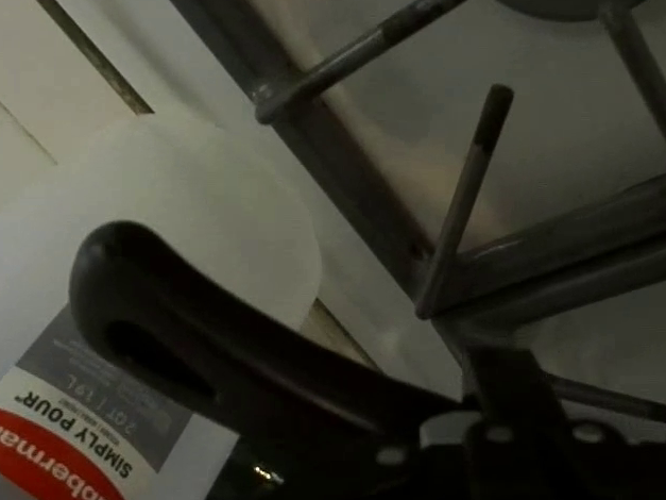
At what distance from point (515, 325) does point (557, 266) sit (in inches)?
1.55

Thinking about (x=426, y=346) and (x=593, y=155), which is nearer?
(x=593, y=155)

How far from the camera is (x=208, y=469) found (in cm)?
24.7

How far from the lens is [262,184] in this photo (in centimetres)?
32.0

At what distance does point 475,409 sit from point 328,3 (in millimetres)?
185

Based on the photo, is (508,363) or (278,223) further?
(278,223)

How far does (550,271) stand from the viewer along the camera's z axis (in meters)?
0.294

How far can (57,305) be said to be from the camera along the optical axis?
0.229m

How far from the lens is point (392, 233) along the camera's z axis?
32.3 cm

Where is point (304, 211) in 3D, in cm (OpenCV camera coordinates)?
(-1.2, -1.6, 32.4)

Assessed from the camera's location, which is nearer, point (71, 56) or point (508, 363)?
point (508, 363)

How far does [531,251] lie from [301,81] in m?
0.106

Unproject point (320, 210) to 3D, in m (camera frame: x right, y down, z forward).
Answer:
(-0.005, -0.016, 0.322)

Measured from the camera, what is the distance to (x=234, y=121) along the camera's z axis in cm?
31.0

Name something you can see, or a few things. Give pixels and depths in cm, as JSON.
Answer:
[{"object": "white jug", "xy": [52, 427], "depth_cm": 20.5}]

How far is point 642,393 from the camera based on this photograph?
0.341 m

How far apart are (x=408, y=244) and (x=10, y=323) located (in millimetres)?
163

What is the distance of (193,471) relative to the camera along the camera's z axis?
238mm
